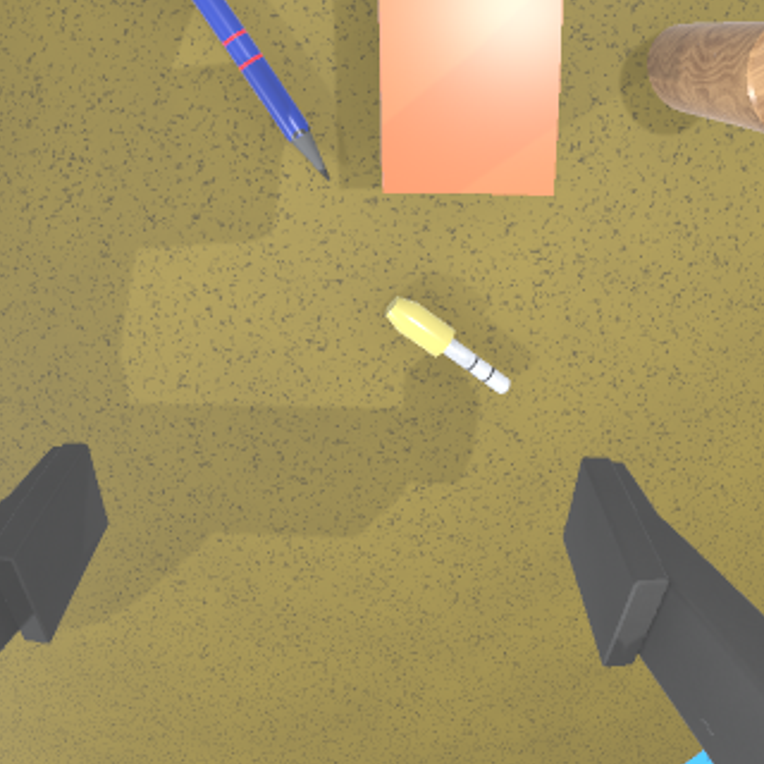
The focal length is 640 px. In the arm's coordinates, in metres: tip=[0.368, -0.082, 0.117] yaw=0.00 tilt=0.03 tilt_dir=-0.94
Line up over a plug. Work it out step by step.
Plug: pixel (440, 340)
Where the gripper would land: (347, 308)
Offset right in the picture ≈ 0.032 m
Offset up in the picture ≈ -0.006 m
Picture right, in the arm's axes = (cos(yaw), sin(yaw)) = (cos(0.00), sin(0.00)) = (1.000, 0.000)
Picture up, in the arm's axes = (-sin(yaw), cos(yaw)) = (0.000, 1.000)
Move = offset right × picture right + offset up × picture up = 0.032 × (1.000, 0.000) + (-0.006) × (0.000, 1.000) = (0.032, -0.006) m
New position = tip + move = (0.368, -0.082) + (0.032, -0.006) = (0.400, -0.088) m
Distance to move = √(0.032² + (-0.006)²) = 0.033 m
Already lined up (within 0.02 m)? 0.033 ≥ 0.02, so no
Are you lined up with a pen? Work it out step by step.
Pen: pixel (242, 48)
Where the gripper would land: (347, 308)
Offset right in the picture ≈ -0.033 m
Offset up in the picture ≈ 0.089 m
Picture right, in the arm's axes = (cos(yaw), sin(yaw)) = (cos(0.00), sin(0.00)) = (1.000, 0.000)
Picture up, in the arm's axes = (-sin(yaw), cos(yaw)) = (0.000, 1.000)
Move = offset right × picture right + offset up × picture up = -0.033 × (1.000, 0.000) + 0.089 × (0.000, 1.000) = (-0.033, 0.089) m
New position = tip + move = (0.368, -0.082) + (-0.033, 0.089) = (0.335, 0.007) m
Distance to move = √((-0.033)² + 0.089²) = 0.095 m
Lined up (within 0.02 m)? 0.095 ≥ 0.02, so no
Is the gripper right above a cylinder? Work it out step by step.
Cylinder: pixel (750, 75)
Where the gripper would land: (347, 308)
Offset right in the picture ≈ 0.096 m
Offset up in the picture ≈ 0.093 m
Picture right, in the arm's axes = (cos(yaw), sin(yaw)) = (cos(0.00), sin(0.00)) = (1.000, 0.000)
Picture up, in the arm's axes = (-sin(yaw), cos(yaw)) = (0.000, 1.000)
Move = offset right × picture right + offset up × picture up = 0.096 × (1.000, 0.000) + 0.093 × (0.000, 1.000) = (0.096, 0.093) m
New position = tip + move = (0.368, -0.082) + (0.096, 0.093) = (0.464, 0.011) m
Distance to move = √(0.096² + 0.093²) = 0.134 m
Lined up (within 0.02 m)? 0.134 ≥ 0.02, so no
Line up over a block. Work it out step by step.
Block: pixel (469, 72)
Where the gripper would land: (347, 308)
Offset right in the picture ≈ 0.029 m
Offset up in the picture ≈ 0.082 m
Picture right, in the arm's axes = (cos(yaw), sin(yaw)) = (cos(0.00), sin(0.00)) = (1.000, 0.000)
Picture up, in the arm's axes = (-sin(yaw), cos(yaw)) = (0.000, 1.000)
Move = offset right × picture right + offset up × picture up = 0.029 × (1.000, 0.000) + 0.082 × (0.000, 1.000) = (0.029, 0.082) m
New position = tip + move = (0.368, -0.082) + (0.029, 0.082) = (0.397, 0.000) m
Distance to move = √(0.029² + 0.082²) = 0.087 m
Already lined up (within 0.02 m)? 0.087 ≥ 0.02, so no
